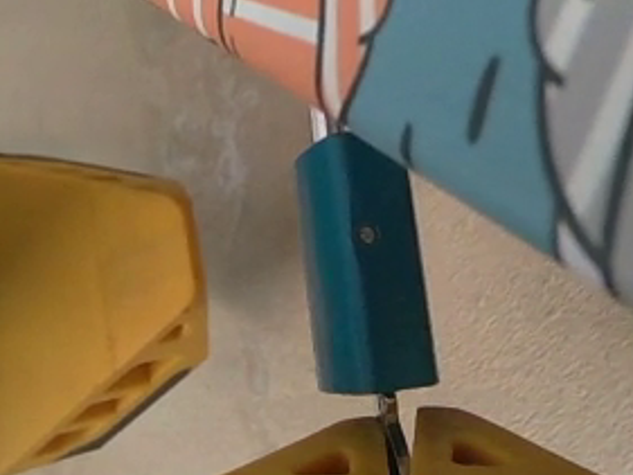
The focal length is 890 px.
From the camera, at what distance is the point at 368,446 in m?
0.086

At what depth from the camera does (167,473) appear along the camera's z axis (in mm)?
236

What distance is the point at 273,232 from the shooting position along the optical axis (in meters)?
0.186

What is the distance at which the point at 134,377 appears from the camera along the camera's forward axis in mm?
156

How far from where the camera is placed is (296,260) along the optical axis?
0.180m

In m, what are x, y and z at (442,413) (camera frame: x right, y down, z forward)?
(0.013, 0.018, 0.093)

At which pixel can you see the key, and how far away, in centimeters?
(390,422), 9.0 centimeters

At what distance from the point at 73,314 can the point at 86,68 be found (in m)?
0.137

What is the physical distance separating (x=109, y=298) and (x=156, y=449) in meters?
0.109

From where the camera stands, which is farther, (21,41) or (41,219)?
(21,41)

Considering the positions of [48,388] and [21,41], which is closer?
[48,388]

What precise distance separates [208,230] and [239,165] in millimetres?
21

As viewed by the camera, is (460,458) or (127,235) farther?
(127,235)

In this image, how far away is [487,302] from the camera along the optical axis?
137 millimetres

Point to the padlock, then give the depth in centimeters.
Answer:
[366,262], 8.4 centimeters

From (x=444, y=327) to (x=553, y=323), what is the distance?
0.023 m

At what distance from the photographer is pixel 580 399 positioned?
124mm

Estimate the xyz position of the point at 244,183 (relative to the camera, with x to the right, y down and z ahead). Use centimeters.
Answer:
(-1.5, -1.2, 19.5)

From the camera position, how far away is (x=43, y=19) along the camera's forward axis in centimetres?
29.2
